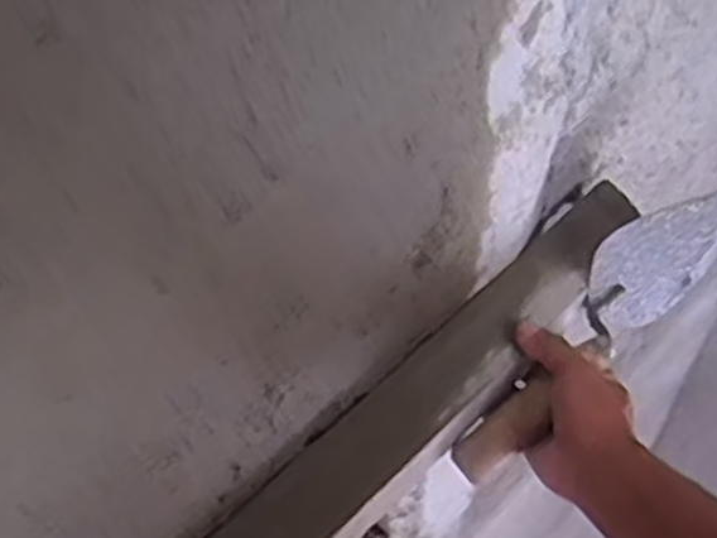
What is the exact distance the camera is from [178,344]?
43.4 cm

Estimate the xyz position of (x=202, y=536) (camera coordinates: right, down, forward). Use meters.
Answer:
(-0.095, 0.162, 0.593)

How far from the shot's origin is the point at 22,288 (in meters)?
0.331

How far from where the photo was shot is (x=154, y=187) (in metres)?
0.352

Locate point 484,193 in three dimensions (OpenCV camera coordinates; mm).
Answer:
(76, -46, 592)

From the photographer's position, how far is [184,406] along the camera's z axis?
1.550ft

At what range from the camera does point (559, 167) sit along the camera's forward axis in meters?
0.702

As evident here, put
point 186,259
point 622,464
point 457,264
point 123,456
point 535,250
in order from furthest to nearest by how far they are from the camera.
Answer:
point 535,250
point 457,264
point 622,464
point 123,456
point 186,259

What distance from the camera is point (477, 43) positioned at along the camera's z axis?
18.37 inches

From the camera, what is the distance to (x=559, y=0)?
50.2 centimetres

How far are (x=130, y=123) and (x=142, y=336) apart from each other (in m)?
0.114

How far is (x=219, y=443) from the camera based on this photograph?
1.736 feet

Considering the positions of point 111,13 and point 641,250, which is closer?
point 111,13

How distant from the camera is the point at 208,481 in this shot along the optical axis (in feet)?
1.796

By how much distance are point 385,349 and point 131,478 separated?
204 mm

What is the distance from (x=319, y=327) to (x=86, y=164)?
0.784 feet

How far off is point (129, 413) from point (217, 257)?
0.085 meters

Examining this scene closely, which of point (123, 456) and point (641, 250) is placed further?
point (641, 250)

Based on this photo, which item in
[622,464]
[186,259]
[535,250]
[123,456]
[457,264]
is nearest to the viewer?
[186,259]

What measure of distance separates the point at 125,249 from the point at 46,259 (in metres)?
0.036

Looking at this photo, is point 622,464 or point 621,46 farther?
point 621,46

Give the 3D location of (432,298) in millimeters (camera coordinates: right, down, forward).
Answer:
(48, 19, 636)

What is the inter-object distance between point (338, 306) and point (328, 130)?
0.147 meters
